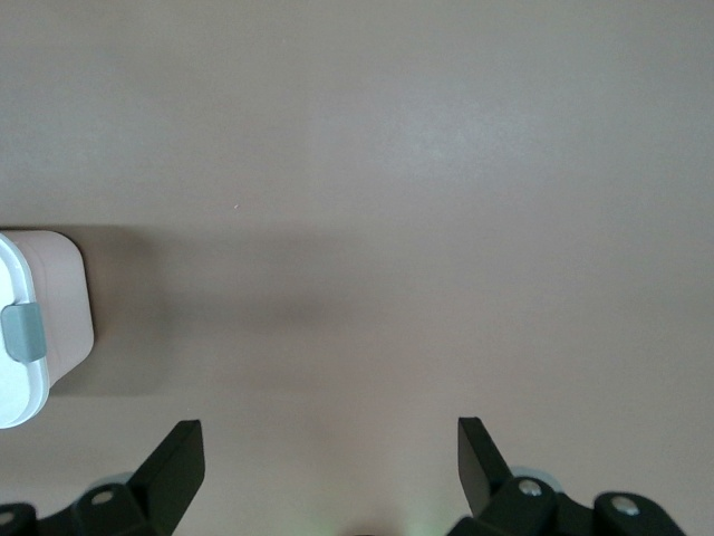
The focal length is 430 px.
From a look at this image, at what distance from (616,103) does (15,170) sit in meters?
0.80

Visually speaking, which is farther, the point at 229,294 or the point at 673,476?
the point at 673,476

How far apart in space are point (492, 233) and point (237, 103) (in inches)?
14.79

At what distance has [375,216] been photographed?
1.899 ft

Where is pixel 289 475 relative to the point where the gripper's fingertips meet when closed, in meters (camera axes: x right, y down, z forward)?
(-0.099, 0.261, 0.507)

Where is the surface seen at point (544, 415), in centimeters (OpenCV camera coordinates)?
(27.4, 21.6, 63.5)

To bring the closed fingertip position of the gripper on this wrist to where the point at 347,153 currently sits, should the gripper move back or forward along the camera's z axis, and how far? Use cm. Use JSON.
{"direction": "forward", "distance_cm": 39.9}

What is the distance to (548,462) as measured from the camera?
65.1cm

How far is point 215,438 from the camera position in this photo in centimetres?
66.0

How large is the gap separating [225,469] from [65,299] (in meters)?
0.35

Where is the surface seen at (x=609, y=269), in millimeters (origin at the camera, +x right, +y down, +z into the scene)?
(341, 0, 584)

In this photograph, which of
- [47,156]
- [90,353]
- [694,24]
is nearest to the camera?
[694,24]

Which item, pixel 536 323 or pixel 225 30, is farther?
pixel 536 323

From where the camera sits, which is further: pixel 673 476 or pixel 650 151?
pixel 673 476

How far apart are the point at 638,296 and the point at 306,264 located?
46.1cm

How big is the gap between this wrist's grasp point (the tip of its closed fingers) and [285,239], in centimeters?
44.7

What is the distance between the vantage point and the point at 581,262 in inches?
22.97

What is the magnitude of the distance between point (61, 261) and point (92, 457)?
335 mm

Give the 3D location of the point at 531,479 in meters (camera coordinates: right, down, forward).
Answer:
(0.044, 0.054, 0.110)

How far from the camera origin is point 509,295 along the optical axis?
1.958 ft

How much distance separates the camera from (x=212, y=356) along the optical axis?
2.068ft

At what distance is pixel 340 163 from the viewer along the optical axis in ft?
1.85

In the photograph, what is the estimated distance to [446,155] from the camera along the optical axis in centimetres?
55.9

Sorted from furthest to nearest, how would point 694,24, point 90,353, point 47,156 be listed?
1. point 90,353
2. point 47,156
3. point 694,24

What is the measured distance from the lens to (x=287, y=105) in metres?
0.55

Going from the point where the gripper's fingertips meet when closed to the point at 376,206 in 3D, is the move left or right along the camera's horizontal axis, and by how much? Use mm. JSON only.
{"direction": "right", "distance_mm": 33}

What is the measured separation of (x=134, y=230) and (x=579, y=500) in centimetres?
77.6
